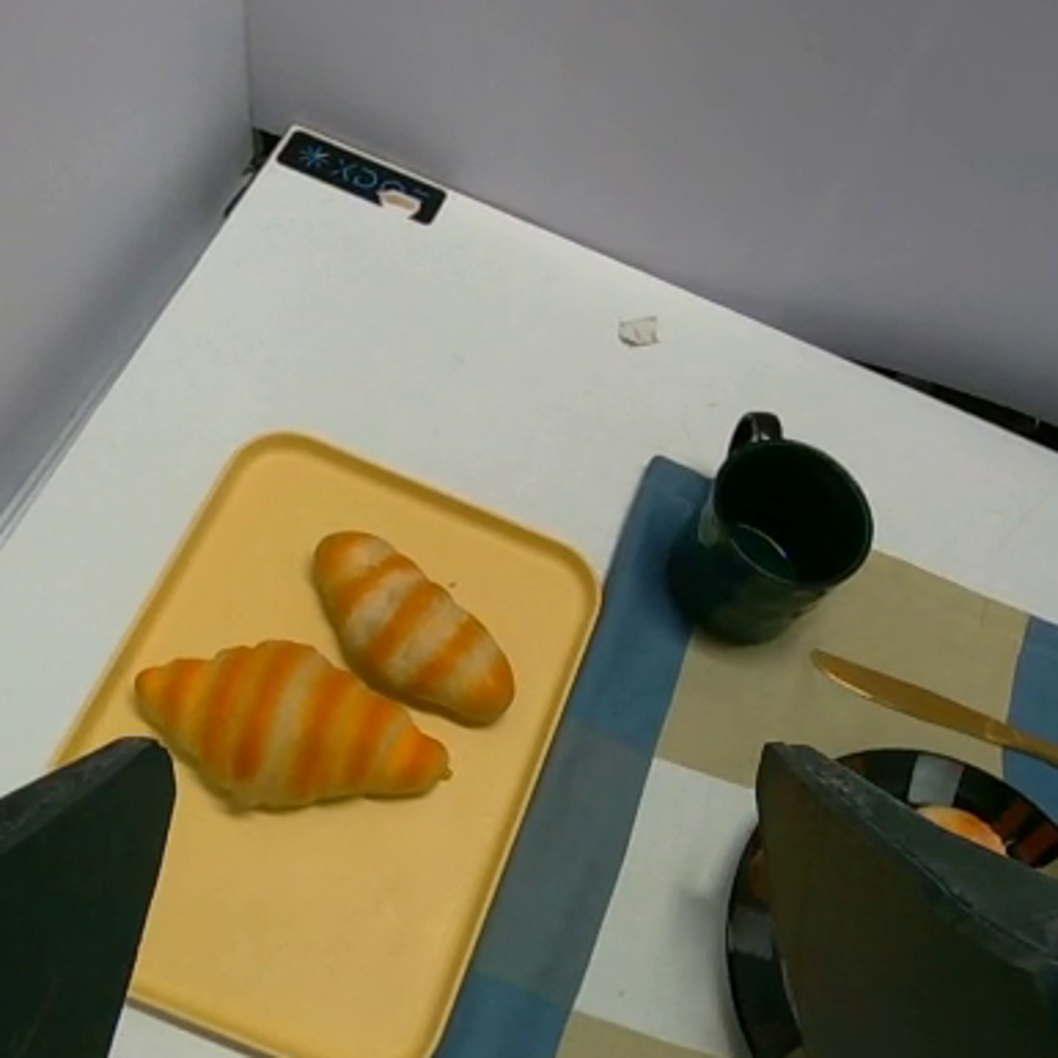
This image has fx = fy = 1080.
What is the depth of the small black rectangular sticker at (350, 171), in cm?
72.0
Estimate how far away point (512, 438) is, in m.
0.65
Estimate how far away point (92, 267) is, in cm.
60.9
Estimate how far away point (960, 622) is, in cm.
65.6
